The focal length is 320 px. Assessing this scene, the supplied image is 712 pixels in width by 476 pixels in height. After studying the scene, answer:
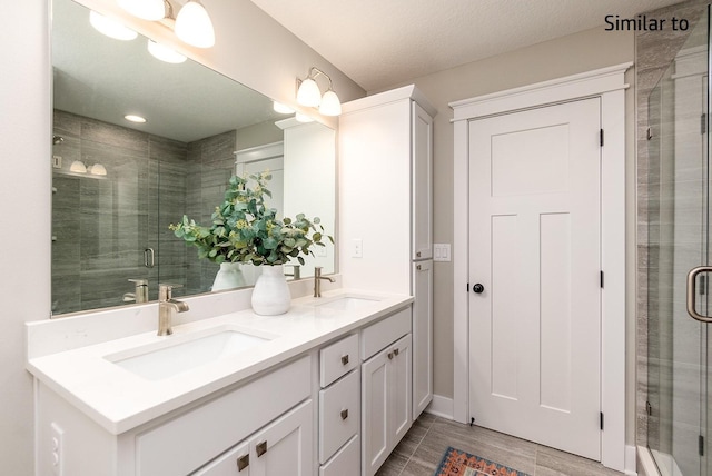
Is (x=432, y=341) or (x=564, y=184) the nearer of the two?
(x=564, y=184)

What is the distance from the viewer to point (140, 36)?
120 centimetres

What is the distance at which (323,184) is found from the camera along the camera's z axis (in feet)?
6.95

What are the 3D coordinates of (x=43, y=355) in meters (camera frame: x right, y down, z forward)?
(-0.92, 0.35, 0.95)

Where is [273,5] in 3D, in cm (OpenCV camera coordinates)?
(-42, -119, 165)

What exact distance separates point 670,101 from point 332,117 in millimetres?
1779

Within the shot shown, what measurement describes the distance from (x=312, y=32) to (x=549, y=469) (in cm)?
276

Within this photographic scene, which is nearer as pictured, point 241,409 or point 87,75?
point 241,409

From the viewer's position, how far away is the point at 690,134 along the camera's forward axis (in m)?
1.36

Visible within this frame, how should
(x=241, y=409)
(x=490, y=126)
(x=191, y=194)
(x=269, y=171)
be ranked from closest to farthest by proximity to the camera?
(x=241, y=409)
(x=191, y=194)
(x=269, y=171)
(x=490, y=126)

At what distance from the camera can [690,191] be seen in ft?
4.54

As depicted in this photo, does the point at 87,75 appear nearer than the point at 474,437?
Yes

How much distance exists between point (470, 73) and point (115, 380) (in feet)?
8.05

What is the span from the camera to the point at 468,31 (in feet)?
6.15

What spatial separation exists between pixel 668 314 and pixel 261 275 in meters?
1.94

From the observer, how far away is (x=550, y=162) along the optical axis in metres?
1.95

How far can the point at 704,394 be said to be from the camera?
1279mm

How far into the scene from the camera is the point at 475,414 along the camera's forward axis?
2.15m

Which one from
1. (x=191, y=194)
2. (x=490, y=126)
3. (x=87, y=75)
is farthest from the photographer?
(x=490, y=126)

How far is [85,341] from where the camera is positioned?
40.7 inches

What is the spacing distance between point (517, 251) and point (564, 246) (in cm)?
25

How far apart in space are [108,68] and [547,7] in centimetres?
203

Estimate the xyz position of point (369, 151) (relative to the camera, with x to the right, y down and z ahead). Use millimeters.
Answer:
(91, -566, 2125)
